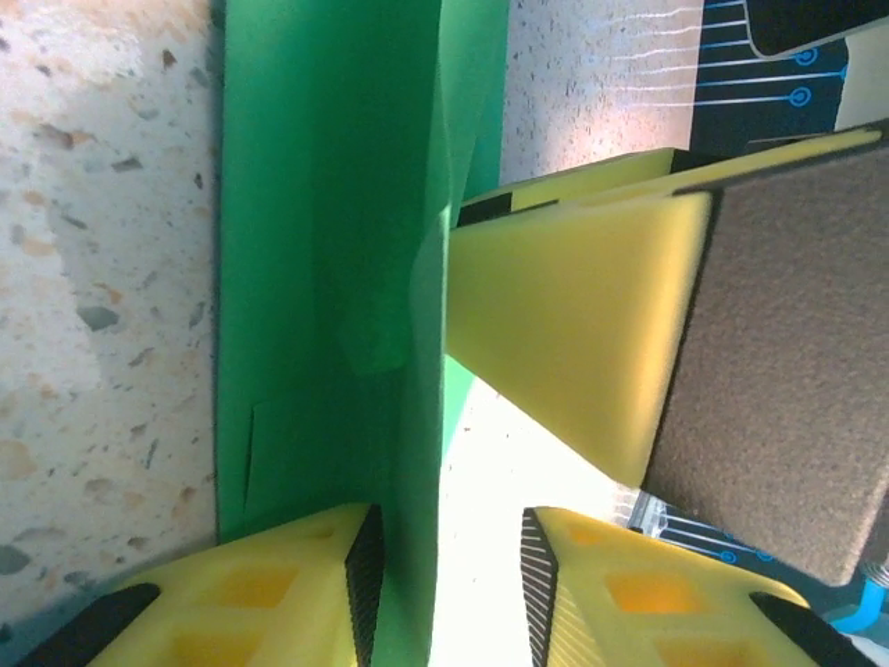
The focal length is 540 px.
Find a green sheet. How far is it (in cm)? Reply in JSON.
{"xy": [363, 114], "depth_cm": 8.9}
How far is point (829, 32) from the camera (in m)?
0.110
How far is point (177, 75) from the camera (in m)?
0.065
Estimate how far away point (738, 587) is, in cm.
6.3
